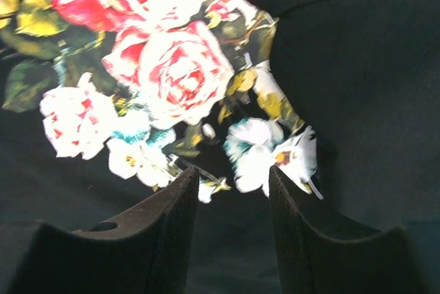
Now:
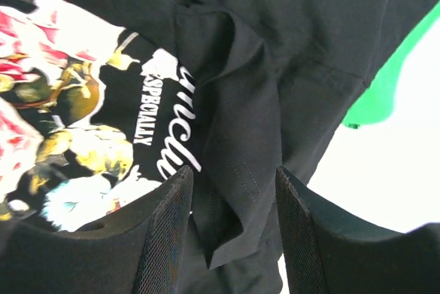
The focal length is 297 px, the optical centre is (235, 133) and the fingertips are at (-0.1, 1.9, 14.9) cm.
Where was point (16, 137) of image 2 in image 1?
[215, 68]
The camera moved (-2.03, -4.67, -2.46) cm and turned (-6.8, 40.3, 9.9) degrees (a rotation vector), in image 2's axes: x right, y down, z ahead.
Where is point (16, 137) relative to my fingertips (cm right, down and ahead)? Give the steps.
Same point in image 1: (215, 68)
Lens distortion: small
Without the rotation = (215, 68) rotated by (6.8, -40.3, -9.9) degrees = (-84, 23)
Shift in y = 23 - 137 = -114 px
Pixels from centre = 23 - 133 = -110 px
Depth = (focal length · move down - pixels from centre · move ahead) / shift = (297 · (-4.67) - (-110) · (-2.46)) / (-114) = (-1386.99 - 270.6) / (-114) = -1657.59 / (-114) = 14.5 cm
Right of the camera ≈ -10.9 cm
Down from the camera ≈ 0.2 cm
From the fingertips = (right, down, depth) - fingertips = (-10.9, 0.2, 14.5) - (-0.1, 1.9, 14.9) = (-10.8, -1.7, -0.4) cm
Between the fingers? no
